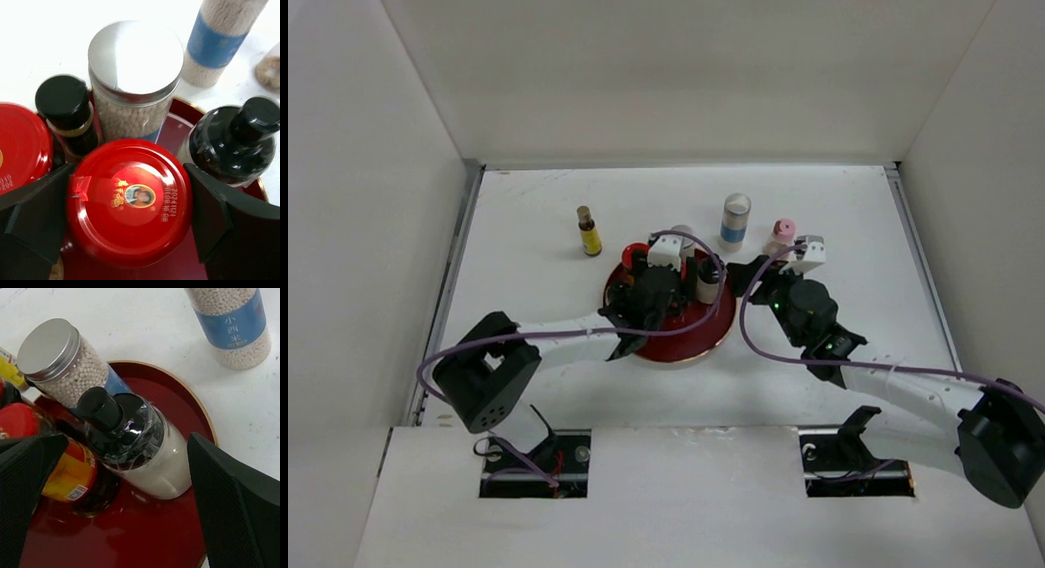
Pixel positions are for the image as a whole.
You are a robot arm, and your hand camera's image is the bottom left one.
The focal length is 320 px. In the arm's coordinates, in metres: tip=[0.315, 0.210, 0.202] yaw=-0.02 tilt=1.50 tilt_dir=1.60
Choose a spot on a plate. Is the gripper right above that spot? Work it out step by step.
Plate: at (132, 544)
Going straight down, the gripper lands at: (221, 525)
Gap right in the picture ≈ -0.087 m
Gap up in the picture ≈ -0.006 m
Picture right, in the arm's axes = (cos(yaw), sin(yaw)) = (cos(-0.02), sin(-0.02)) = (1.000, -0.020)
Picture up, in the arm's axes = (-sin(yaw), cos(yaw)) = (0.020, 1.000)
Move = gap right × picture right + gap up × picture up = -0.087 × (1.000, -0.020) + (-0.006) × (0.020, 1.000) = (-0.087, -0.004) m
New position = tip + move = (0.315, 0.210) + (-0.087, -0.004) = (0.228, 0.206) m
Length of the move = √((-0.087)² + (-0.004)²) = 0.087 m
Lined up (within 0.02 m)? 0.087 ≥ 0.02, so no
